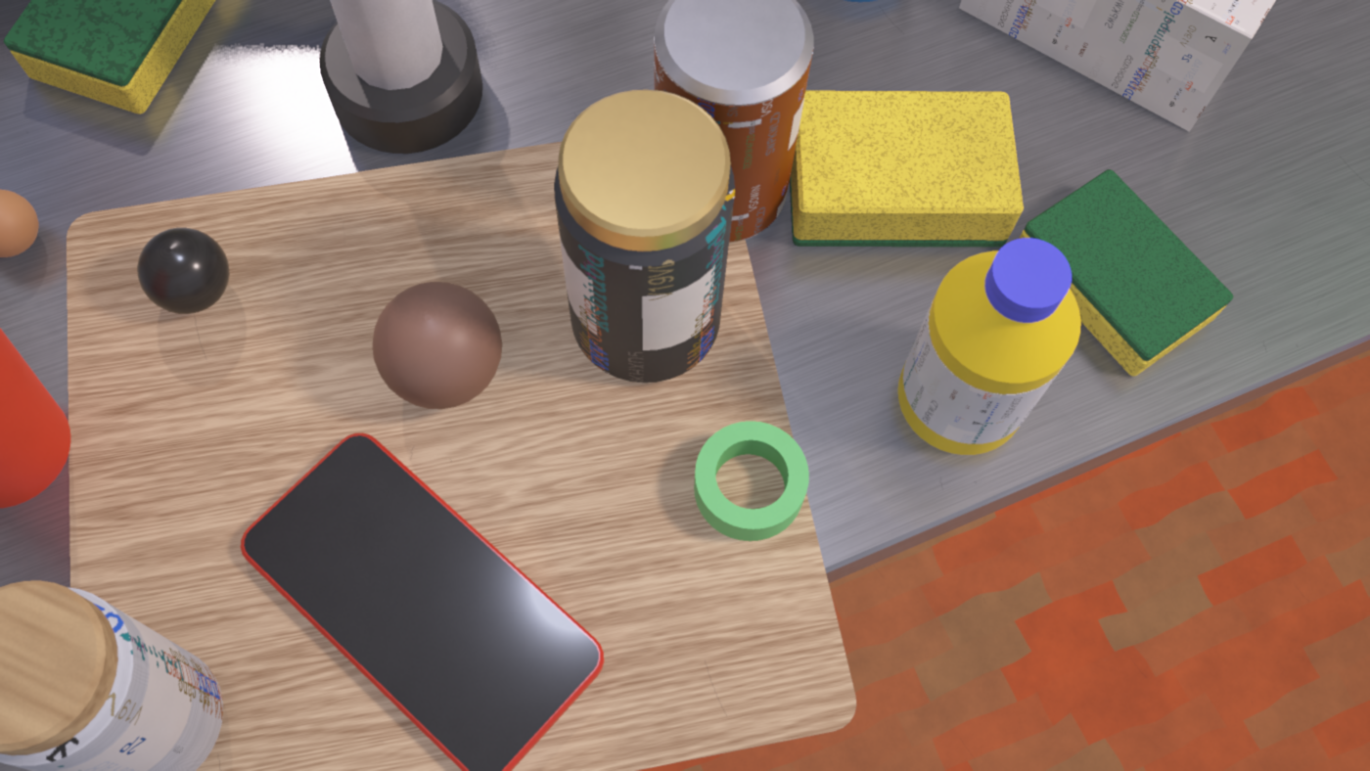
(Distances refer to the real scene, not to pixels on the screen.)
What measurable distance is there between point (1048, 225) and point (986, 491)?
0.132 m

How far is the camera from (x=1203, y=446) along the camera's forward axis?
1.564 meters

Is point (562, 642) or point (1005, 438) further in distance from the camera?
point (1005, 438)

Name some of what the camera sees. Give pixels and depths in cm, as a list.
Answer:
- jar [644,232]: 47.5 cm

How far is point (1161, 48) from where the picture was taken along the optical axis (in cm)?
63.0

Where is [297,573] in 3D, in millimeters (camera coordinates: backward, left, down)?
(-554, 166, 81)

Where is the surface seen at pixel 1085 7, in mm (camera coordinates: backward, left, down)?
(-637, -198, -186)

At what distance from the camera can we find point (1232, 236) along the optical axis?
0.640 metres

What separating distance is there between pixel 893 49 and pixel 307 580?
15.61 inches

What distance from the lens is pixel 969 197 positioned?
604 millimetres

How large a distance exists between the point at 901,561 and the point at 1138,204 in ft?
3.049

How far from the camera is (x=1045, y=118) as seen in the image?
66.5 centimetres

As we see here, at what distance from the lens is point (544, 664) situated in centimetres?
54.1

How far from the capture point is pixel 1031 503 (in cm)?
153.1

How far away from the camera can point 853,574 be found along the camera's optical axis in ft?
4.896

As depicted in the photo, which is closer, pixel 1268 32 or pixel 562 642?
pixel 562 642

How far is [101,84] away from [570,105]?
229 millimetres

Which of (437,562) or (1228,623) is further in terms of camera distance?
(1228,623)
